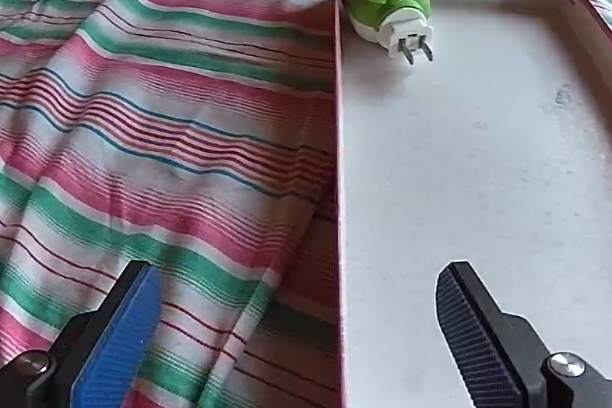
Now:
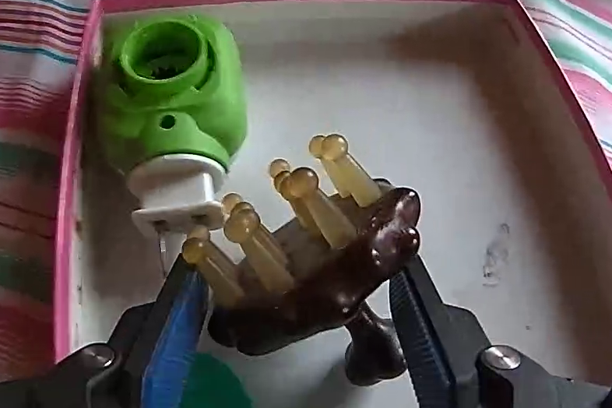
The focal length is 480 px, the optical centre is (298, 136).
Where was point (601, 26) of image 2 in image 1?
out of view
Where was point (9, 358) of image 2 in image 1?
[277, 115]
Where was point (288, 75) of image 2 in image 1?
[442, 11]
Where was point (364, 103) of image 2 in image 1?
[485, 27]
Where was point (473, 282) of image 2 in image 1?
[551, 105]
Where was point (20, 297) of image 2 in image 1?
[287, 88]
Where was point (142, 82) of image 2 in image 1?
out of view
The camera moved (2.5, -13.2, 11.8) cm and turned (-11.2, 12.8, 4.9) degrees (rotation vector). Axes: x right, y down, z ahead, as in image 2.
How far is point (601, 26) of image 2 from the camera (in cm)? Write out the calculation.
Match in image 1: out of view, so can't triangulate
Depth ≈ 25.6 cm
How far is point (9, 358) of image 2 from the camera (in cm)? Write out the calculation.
Match in image 1: (277, 115)
Lens distortion: too large to triangulate
Depth ≈ 12.6 cm
